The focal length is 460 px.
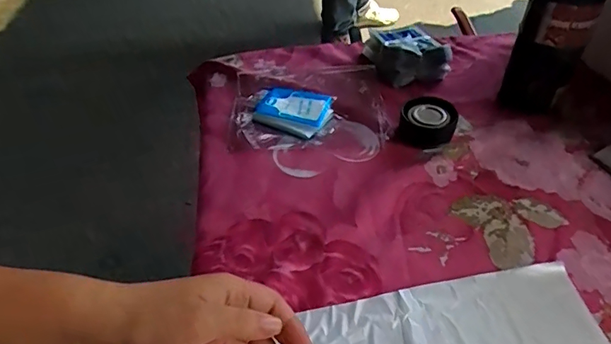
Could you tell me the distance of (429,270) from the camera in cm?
43.9

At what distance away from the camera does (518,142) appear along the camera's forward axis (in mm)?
557

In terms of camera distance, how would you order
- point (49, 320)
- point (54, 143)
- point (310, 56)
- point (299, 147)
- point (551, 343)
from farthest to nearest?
point (54, 143) > point (310, 56) > point (299, 147) > point (551, 343) > point (49, 320)

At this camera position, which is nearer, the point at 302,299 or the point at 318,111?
the point at 302,299

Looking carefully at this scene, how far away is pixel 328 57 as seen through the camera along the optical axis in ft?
2.286

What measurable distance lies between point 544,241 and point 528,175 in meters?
0.094

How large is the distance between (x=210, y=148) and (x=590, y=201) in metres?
0.434

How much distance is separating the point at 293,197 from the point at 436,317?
0.193 m

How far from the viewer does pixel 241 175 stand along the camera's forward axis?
53.4cm

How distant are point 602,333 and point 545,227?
0.375ft

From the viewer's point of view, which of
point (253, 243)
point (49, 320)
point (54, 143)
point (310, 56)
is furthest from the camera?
point (54, 143)

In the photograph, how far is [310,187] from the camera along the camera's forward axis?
519mm

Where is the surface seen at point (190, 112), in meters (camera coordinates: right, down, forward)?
(-0.392, -0.201, 1.583)

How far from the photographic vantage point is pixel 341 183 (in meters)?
0.516

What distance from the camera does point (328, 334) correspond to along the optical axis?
0.387 metres

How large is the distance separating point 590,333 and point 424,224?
166 mm

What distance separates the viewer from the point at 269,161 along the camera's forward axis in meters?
0.544

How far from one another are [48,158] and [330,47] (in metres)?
1.112

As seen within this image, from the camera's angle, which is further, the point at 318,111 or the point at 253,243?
the point at 318,111

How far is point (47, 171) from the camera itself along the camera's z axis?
1461mm

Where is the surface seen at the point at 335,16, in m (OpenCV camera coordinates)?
(0.104, -0.537, 1.607)

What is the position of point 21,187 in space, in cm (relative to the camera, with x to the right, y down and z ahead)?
(-90.0, 5.0, 147.2)
